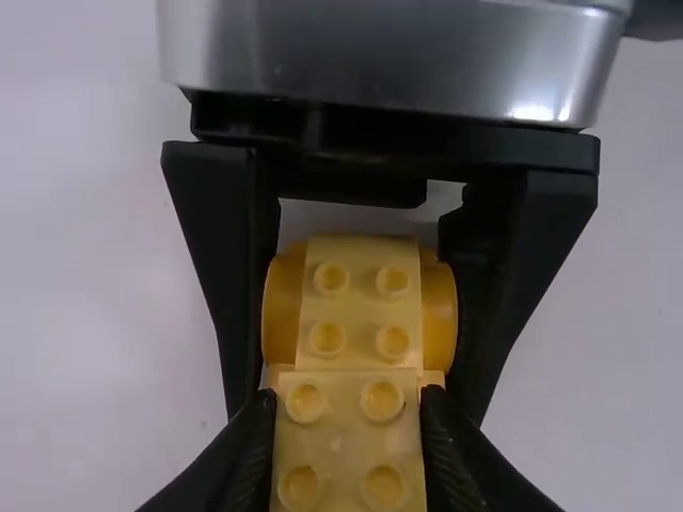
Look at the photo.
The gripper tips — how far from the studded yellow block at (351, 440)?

0.8 cm

